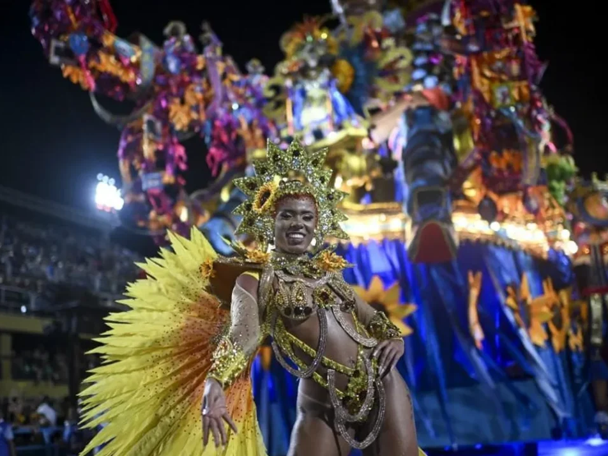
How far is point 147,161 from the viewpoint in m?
11.8

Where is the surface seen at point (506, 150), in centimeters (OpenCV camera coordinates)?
(303, -116, 1048)

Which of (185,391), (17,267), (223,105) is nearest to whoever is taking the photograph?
(185,391)

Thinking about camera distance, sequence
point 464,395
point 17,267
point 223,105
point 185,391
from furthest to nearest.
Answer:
1. point 17,267
2. point 223,105
3. point 464,395
4. point 185,391

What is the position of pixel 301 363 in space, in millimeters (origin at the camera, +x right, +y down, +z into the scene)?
(-14, 655, 3407)

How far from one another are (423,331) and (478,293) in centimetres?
105

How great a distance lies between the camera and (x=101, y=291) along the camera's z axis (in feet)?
66.6

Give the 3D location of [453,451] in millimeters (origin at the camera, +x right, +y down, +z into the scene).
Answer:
(2204, 3285, 10296)

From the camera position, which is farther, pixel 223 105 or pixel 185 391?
pixel 223 105

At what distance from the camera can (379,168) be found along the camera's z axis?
1131 centimetres

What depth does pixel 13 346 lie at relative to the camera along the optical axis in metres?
18.4

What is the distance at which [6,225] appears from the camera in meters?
19.5

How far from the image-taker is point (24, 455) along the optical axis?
971 centimetres

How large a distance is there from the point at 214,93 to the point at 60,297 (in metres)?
6.00

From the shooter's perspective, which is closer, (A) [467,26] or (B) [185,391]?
(B) [185,391]

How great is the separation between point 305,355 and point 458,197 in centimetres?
793

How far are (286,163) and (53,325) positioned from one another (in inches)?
439

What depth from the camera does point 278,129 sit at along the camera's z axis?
12.5 meters

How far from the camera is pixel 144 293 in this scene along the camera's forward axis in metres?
3.81

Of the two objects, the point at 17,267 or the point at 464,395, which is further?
the point at 17,267

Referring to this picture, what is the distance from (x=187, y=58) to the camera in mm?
11836

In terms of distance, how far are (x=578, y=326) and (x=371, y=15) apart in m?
6.68

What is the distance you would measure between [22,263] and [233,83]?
9.09m
